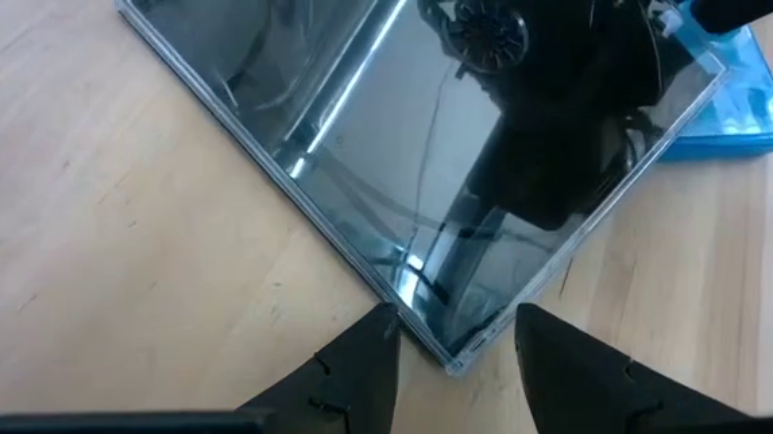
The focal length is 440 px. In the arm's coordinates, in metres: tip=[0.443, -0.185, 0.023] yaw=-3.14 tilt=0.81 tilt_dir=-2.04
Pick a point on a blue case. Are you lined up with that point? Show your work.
Blue case: at (758, 120)
Where the gripper would land if lowered straight down: (450, 326)
Offset right in the image ≈ 0.130 m
Offset up in the image ≈ 0.088 m
Image right, in the arm's axes = (cos(yaw), sin(yaw)) = (cos(-3.14), sin(-3.14)) = (-1.000, -0.002)
Image up, in the arm's axes = (-sin(yaw), cos(yaw)) = (0.002, -1.000)
Move = offset right * image right + offset up * image up = 0.130 * (-1.000, -0.002) + 0.088 * (0.002, -1.000) = (-0.130, -0.088) m
New position = tip + move = (0.443, -0.185) + (-0.130, -0.088) = (0.313, -0.273) m
Distance to move = sqrt((-0.130)^2 + (-0.088)^2) = 0.157 m
Lined up (within 0.02 m)? 0.157 >= 0.02, so no
